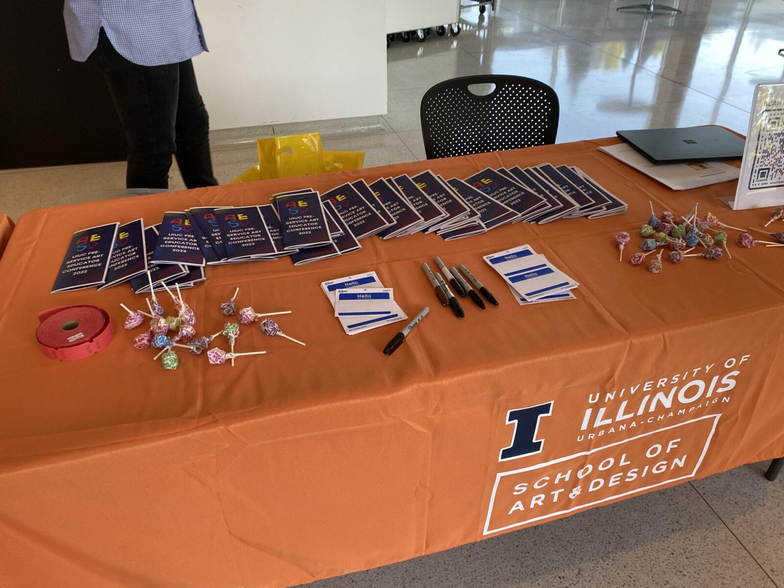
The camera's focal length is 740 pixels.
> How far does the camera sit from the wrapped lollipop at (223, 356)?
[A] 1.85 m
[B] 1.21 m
[B] 1.21 m
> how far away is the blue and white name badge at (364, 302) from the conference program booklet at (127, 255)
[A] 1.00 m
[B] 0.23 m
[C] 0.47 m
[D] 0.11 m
[C] 0.47 m
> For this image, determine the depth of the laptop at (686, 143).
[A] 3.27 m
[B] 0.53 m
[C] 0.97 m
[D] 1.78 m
[D] 1.78 m
